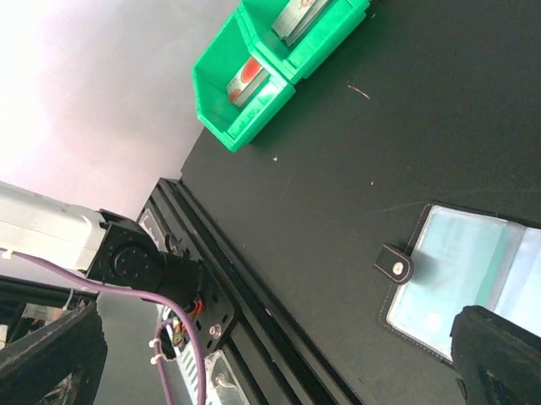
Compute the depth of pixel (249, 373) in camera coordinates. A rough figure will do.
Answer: 0.37 m
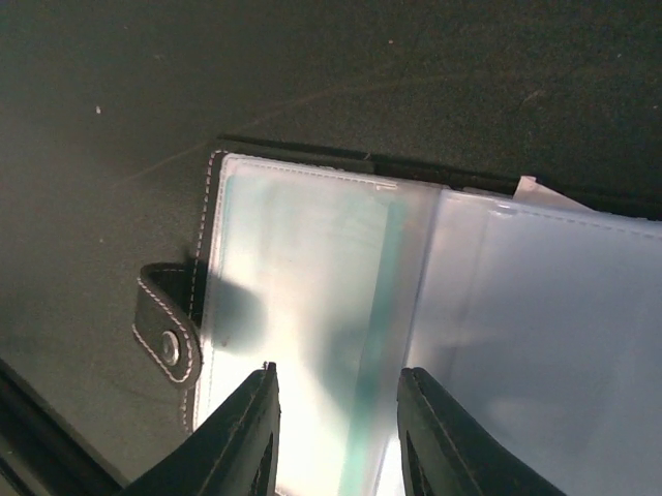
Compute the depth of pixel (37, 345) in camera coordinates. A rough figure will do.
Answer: 0.19 m
